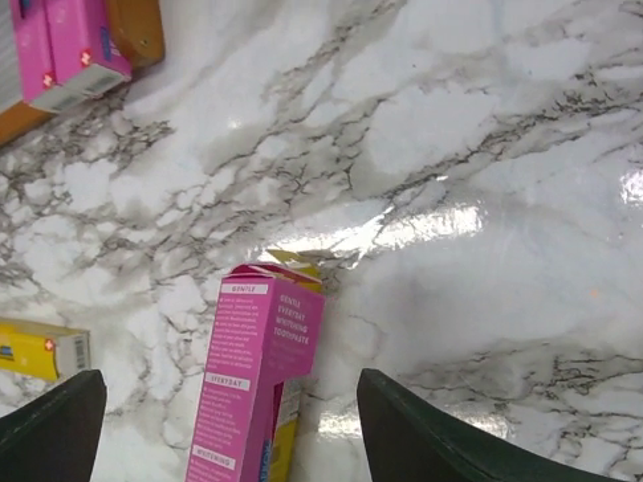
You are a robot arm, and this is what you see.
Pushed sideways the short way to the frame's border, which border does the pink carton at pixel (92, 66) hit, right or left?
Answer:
Left.
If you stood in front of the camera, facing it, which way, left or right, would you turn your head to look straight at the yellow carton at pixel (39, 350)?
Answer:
Right.
